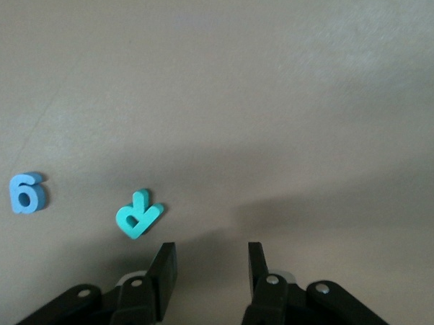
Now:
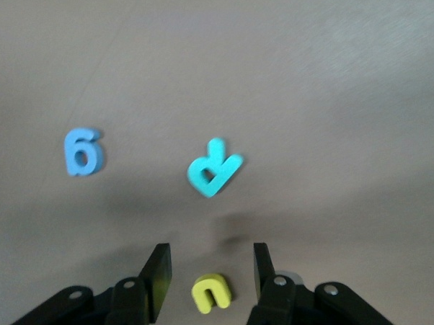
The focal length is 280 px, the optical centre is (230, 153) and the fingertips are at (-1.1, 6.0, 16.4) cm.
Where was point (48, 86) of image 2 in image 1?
out of view
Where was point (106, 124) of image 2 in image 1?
[47, 169]
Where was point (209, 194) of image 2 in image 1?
[134, 237]
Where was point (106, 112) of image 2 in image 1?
[47, 159]
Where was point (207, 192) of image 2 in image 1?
[132, 234]
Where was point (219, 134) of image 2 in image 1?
[145, 185]
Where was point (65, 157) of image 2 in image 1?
[10, 198]
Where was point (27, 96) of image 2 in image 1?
out of view
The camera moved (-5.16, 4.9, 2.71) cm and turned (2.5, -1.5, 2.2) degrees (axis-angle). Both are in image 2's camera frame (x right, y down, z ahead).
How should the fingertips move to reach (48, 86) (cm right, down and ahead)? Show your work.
Same point in image 1: out of view, so can't triangulate
Depth ≈ 19.9 cm
Right of the camera ≈ -13.1 cm
Down from the camera ≈ -4.9 cm
Offset = (right, down, depth) - fingertips = (-13.1, -4.9, 19.9) - (-1.1, 6.0, 16.4) = (-12.0, -10.9, 3.5) cm
Between the fingers? no
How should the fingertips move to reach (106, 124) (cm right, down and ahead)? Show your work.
Same point in image 1: (47, 169)
Lens distortion: small
With the camera's turn undone = (47, 169) rotated by (-2.5, 1.5, -2.2) degrees = (58, 188)
Parallax in y = 188 - 124 = 64 px
Pixels from centre = 188 - 153 = 35 px
Depth = (focal length * move down - pixels from centre * move ahead) / parallax = (280 * 4.9 - 35 * 2.71) / 64 = (1372 - 94.85) / 64 = 1277.15 / 64 = 20.0 cm
Right of the camera = (x - centre x) * depth / focal length = (106 - 230) * 20.0 / 280 = -8.9 cm
Down from the camera = (y - centre y) * depth / focal length = (124 - 153) * 20.0 / 280 = -2.1 cm
Offset = (right, down, depth) - fingertips = (-8.9, -2.1, 20.0) - (-1.1, 6.0, 16.4) = (-7.8, -8.1, 3.6) cm
Between the fingers? no
